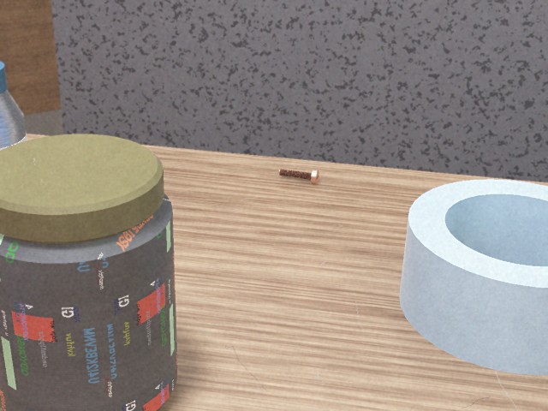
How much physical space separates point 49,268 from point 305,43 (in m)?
0.653

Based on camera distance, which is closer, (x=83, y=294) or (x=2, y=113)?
(x=83, y=294)

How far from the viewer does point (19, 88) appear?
309.0 cm

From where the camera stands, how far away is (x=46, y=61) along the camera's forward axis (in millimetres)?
3103

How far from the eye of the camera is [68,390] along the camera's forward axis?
321 millimetres

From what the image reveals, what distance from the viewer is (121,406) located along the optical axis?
33.2 centimetres

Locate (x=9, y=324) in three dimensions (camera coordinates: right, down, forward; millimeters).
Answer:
(-100, 45, 312)

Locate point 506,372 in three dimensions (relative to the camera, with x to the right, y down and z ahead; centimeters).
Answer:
(10.9, 7.8, 38.6)

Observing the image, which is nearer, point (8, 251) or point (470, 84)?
point (8, 251)

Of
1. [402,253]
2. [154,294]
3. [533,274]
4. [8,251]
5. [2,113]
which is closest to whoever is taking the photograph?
[8,251]

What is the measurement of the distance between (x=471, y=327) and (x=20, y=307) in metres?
0.203

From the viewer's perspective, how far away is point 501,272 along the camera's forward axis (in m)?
0.374

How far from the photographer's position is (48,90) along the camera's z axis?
315.3cm

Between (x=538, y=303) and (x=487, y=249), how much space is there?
0.097 metres

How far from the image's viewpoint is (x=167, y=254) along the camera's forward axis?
0.327 m

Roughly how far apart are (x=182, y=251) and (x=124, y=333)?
16.2cm

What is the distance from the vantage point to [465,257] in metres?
0.385
